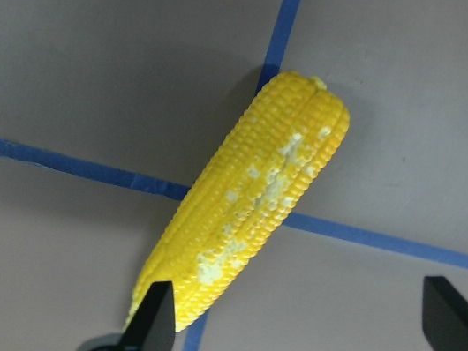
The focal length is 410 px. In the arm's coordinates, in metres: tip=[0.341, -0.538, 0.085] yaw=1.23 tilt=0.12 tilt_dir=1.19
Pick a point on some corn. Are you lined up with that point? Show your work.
Corn: pixel (252, 211)
Spot straight below the gripper: (275, 237)
Gap right in the image: about -0.013 m
Gap up in the image: about 0.018 m
Image right, in the arm's axes = (cos(yaw), sin(yaw)) = (cos(1.23), sin(1.23)) = (0.334, 0.942)
Image up, in the arm's axes = (-sin(yaw), cos(yaw)) = (-0.942, 0.334)
Move = gap right * image right + gap up * image up = -0.013 * (0.334, 0.942) + 0.018 * (-0.942, 0.334) = (-0.021, -0.006) m
New position = tip + move = (0.341, -0.538) + (-0.021, -0.006) = (0.320, -0.544) m
Distance to move = sqrt((-0.021)^2 + (-0.006)^2) = 0.022 m
Lined up (within 0.02 m)? 0.022 >= 0.02, so no
